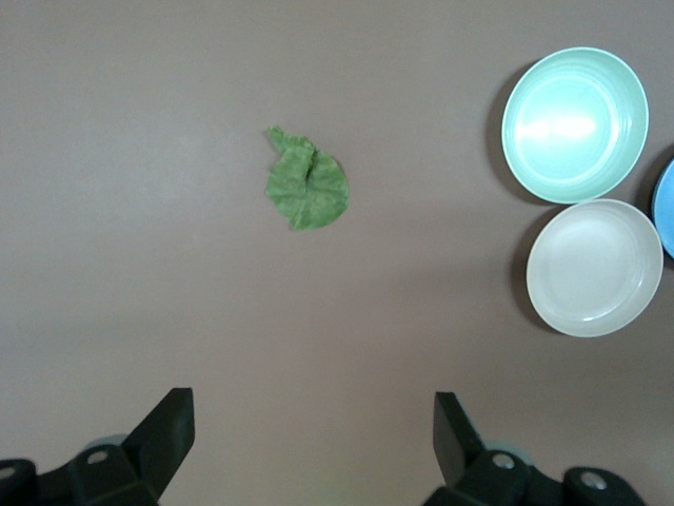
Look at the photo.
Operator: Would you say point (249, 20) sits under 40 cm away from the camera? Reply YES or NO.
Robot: NO.
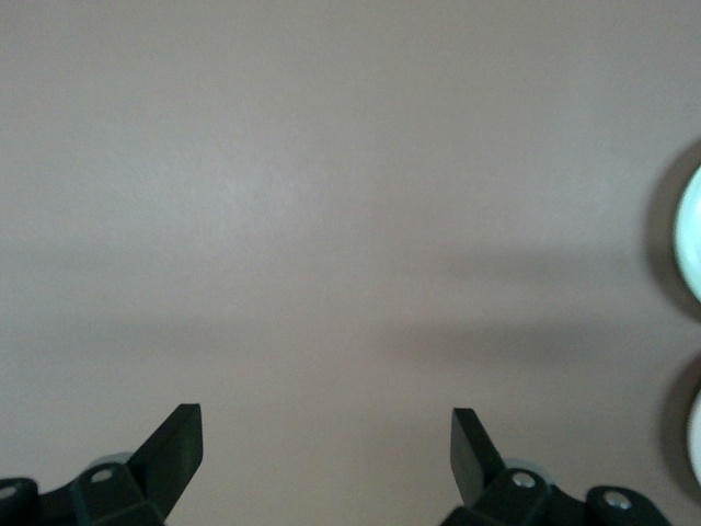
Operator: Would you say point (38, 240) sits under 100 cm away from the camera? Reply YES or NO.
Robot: YES.
